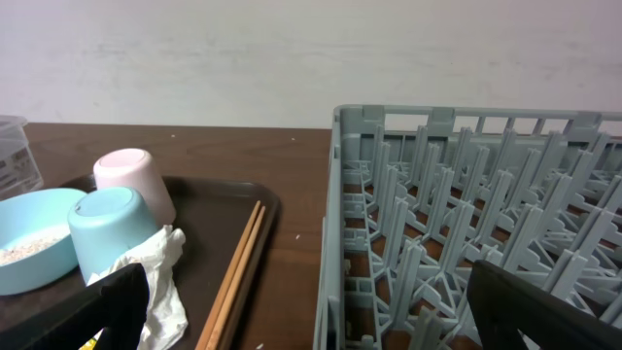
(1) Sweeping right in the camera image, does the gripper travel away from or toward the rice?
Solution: Away from
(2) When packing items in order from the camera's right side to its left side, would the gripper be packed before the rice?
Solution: Yes
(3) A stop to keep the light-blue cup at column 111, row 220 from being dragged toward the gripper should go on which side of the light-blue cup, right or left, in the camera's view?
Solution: Right
